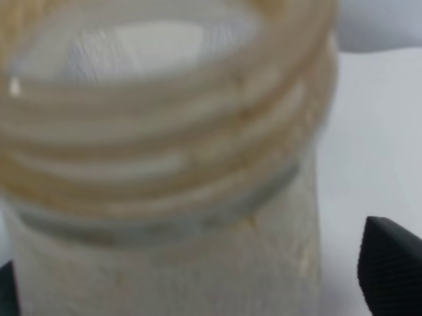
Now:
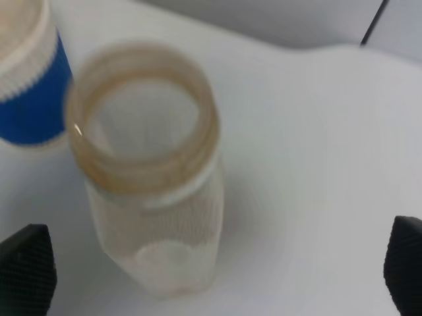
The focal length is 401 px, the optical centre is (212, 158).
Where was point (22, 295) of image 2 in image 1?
on the gripper
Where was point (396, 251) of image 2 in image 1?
on the gripper
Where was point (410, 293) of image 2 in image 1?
on the gripper
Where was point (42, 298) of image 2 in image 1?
on the gripper
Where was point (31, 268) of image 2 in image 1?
on the gripper
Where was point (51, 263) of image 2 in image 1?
on the gripper
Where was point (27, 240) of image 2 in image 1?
on the gripper
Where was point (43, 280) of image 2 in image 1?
on the gripper
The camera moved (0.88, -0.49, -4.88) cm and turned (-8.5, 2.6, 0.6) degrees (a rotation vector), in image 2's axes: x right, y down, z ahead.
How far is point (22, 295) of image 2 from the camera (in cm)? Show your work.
In image 1: it moves with the camera, so can't triangulate
Estimated depth ≈ 10.0 cm
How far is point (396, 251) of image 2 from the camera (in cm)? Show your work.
In image 1: it moves with the camera, so can't triangulate
Estimated depth ≈ 11.7 cm
